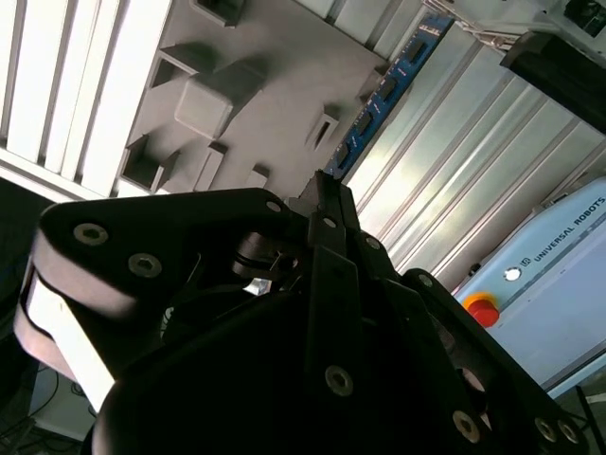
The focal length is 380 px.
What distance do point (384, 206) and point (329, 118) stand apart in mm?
118

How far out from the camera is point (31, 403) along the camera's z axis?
174.9 centimetres

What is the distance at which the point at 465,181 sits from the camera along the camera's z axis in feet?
1.217

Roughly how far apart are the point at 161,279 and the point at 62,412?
7.322ft

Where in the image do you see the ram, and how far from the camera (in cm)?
(383, 89), 15.8 cm

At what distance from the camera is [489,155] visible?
1.170 feet

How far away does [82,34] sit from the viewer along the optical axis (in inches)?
12.75

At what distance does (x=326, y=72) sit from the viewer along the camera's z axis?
32.4 centimetres

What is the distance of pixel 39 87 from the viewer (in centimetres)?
35.0

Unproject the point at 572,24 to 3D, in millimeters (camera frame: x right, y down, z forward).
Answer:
(114, -84, 156)

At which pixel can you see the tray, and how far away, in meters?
(283, 85), 0.332 meters

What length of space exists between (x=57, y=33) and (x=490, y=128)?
0.397 meters

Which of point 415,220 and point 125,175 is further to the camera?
point 415,220

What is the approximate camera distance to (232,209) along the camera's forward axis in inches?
3.98

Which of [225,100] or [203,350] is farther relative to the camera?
[225,100]

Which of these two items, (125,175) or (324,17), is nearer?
(324,17)

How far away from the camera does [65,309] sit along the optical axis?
0.232 ft

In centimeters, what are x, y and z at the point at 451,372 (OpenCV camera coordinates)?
(3.1, 3.1, 7.8)
